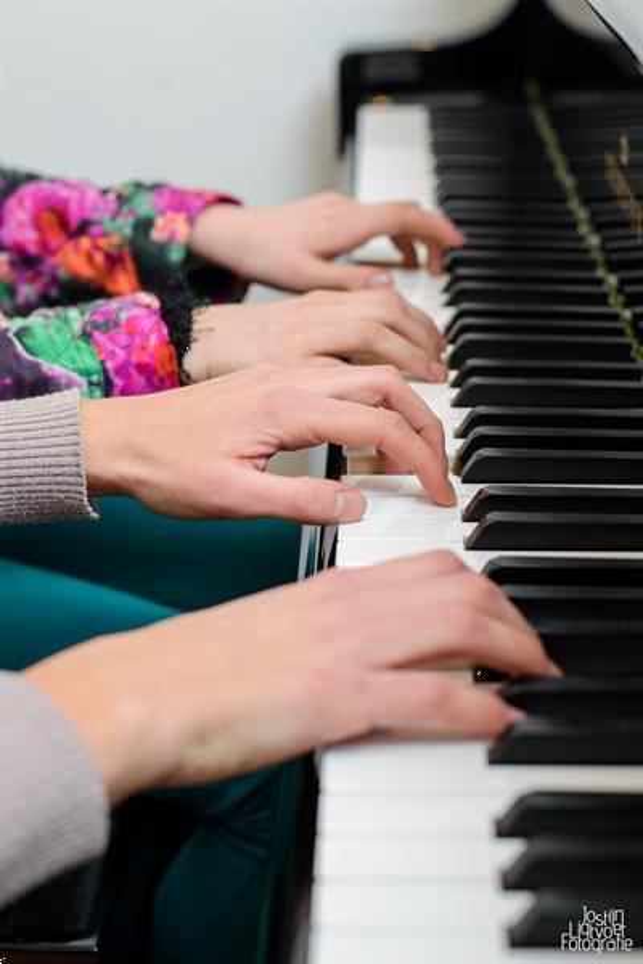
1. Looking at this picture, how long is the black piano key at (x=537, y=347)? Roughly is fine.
8 centimetres.
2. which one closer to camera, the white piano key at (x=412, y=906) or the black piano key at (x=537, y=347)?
The white piano key.
